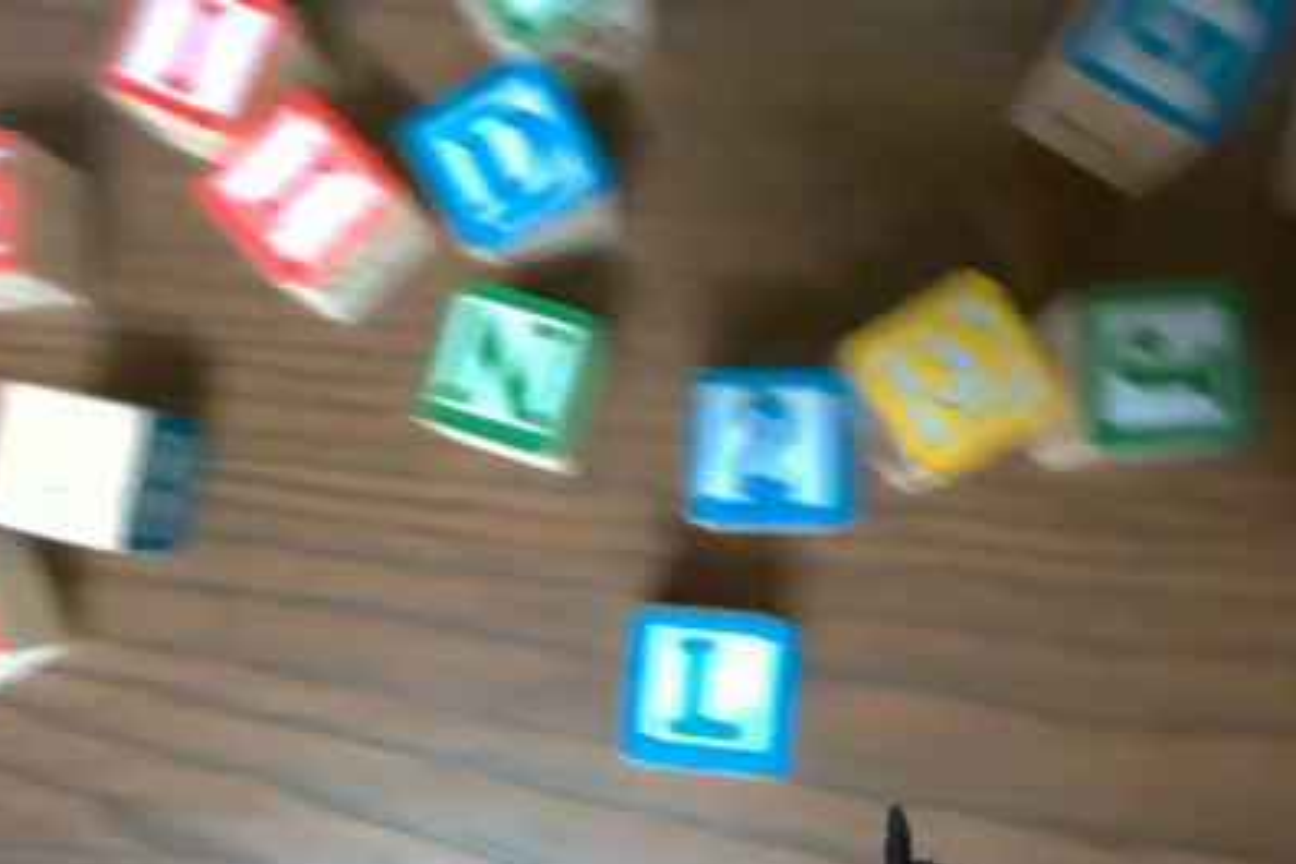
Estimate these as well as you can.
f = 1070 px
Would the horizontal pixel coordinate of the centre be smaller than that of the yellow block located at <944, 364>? Yes.
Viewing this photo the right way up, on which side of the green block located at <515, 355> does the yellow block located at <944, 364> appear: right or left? Right.
